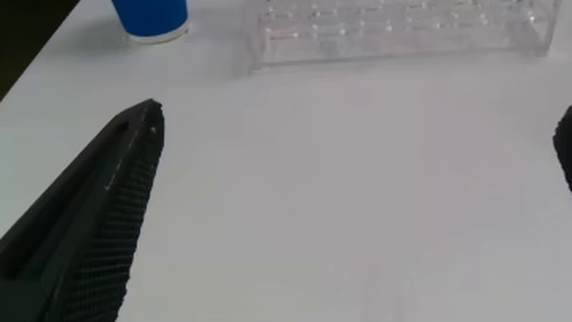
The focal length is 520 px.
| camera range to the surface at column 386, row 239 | 27.9 cm |
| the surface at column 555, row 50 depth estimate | 39.6 cm |
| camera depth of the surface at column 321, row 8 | 38.6 cm |
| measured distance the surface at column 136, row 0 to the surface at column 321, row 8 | 15.9 cm |
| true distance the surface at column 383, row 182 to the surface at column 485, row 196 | 5.9 cm |
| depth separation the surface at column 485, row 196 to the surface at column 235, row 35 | 16.7 cm |
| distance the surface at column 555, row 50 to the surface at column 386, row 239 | 23.7 cm |
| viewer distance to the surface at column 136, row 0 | 43.1 cm |
